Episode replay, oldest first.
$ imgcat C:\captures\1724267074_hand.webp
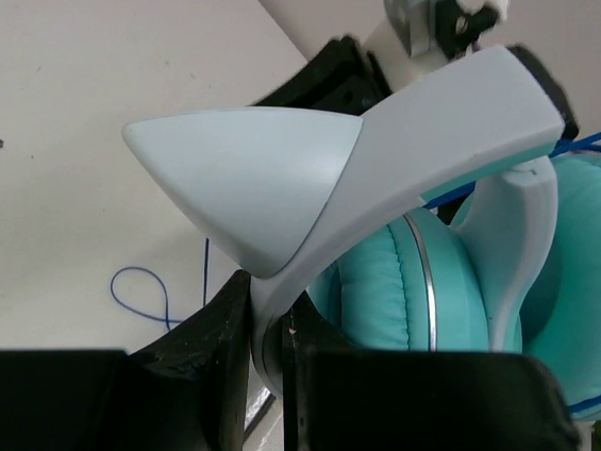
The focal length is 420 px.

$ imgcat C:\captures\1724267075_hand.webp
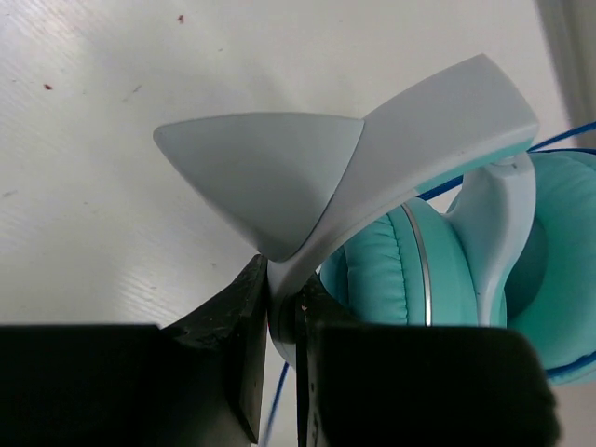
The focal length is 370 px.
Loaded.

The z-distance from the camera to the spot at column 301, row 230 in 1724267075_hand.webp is 0.091m.
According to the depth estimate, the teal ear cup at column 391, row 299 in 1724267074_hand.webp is 0.101m from the camera.
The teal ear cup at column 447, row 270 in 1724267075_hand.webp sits 0.101m from the camera.
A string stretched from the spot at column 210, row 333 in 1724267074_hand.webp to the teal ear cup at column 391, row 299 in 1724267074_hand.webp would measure 0.043m.
